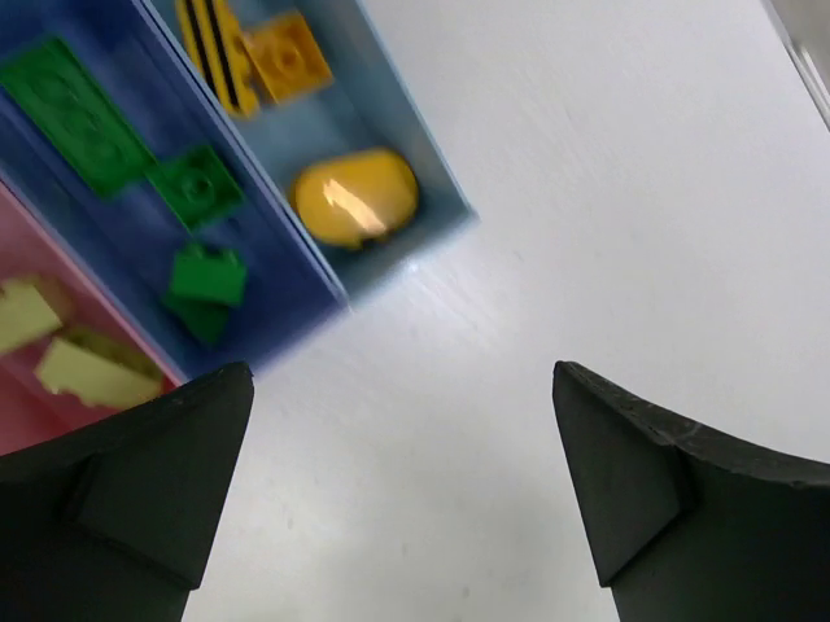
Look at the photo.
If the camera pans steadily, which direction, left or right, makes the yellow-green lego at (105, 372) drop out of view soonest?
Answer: right
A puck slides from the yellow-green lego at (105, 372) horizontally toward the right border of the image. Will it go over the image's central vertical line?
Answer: yes
